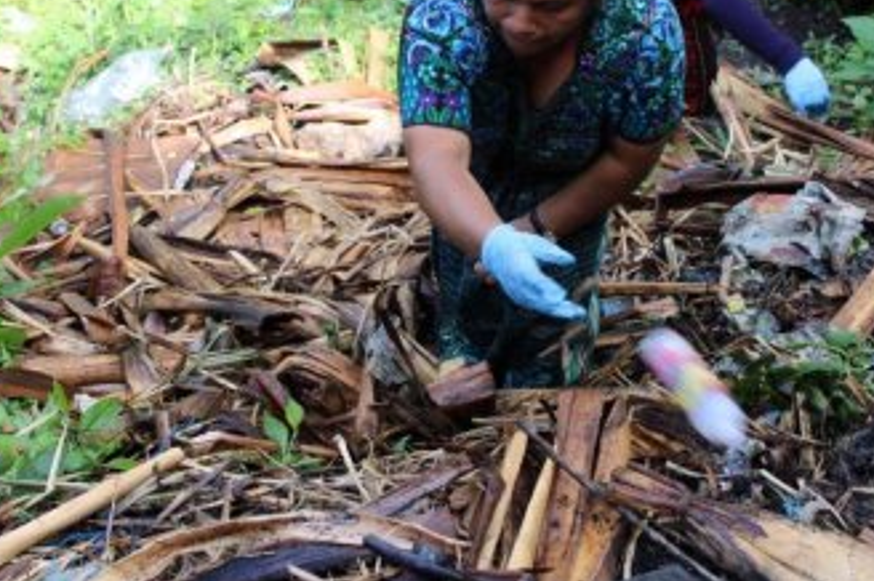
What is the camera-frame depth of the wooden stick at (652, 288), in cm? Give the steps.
Opposite edges: (599, 288), (719, 289)
True span across the line of sight ≈ 32.0 cm
Span in the image = √((719 − 599)² + (289 − 288)²) = 120 px
Focal length ≈ 1210 px
Depth = focal length × true span / span in the image = 1210 × 32.0 / 120 = 322.7 cm
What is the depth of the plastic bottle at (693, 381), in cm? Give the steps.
Opposite edges: (651, 330), (741, 449)
True span across the line of sight ≈ 29.2 cm
Span in the image = √((741 − 651)² + (449 − 330)²) = 149 px
Depth = focal length × true span / span in the image = 1210 × 29.2 / 149 = 237.1 cm
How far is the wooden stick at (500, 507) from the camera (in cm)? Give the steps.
Opposite edges: (520, 428), (483, 570)
True span across the line of sight ≈ 25.7 cm
Span in the image = √((520 − 483)² + (570 − 428)²) = 147 px
Depth = focal length × true span / span in the image = 1210 × 25.7 / 147 = 211.5 cm
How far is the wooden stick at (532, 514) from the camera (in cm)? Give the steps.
Opposite edges: (552, 461), (513, 570)
True span across the line of sight ≈ 19.5 cm
Span in the image = √((552 − 513)² + (570 − 461)²) = 116 px
Depth = focal length × true span / span in the image = 1210 × 19.5 / 116 = 203.4 cm
